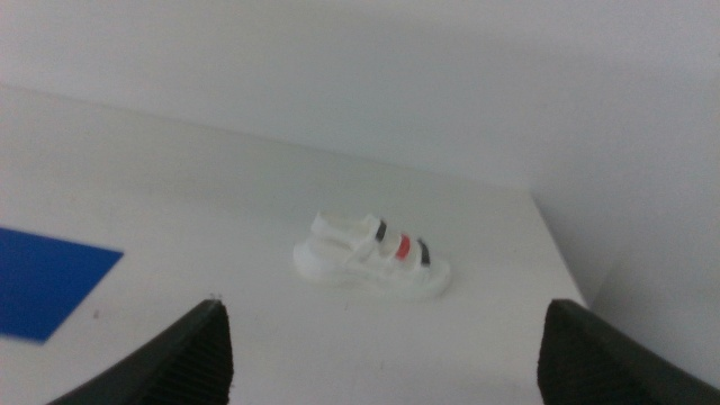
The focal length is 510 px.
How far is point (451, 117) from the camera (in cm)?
61.3
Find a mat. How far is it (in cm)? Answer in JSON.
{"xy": [46, 280], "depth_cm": 34.9}
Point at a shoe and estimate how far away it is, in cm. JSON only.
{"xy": [371, 259], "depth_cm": 40.9}
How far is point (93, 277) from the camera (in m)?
0.362
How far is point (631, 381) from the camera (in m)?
0.083
